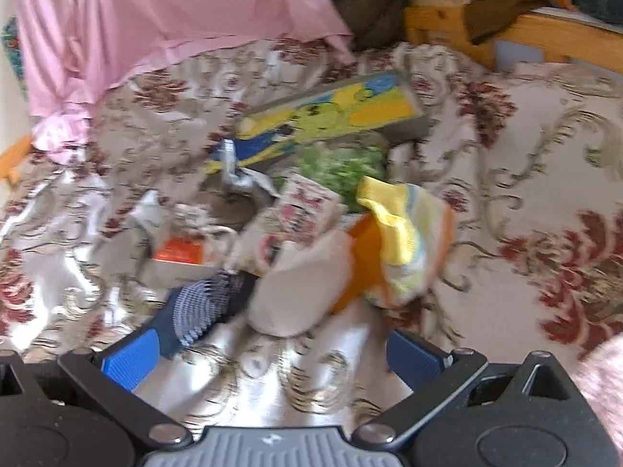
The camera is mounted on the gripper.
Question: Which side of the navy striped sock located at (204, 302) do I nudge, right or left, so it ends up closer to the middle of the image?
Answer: Left

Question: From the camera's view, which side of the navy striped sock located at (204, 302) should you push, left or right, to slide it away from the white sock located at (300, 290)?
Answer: Right

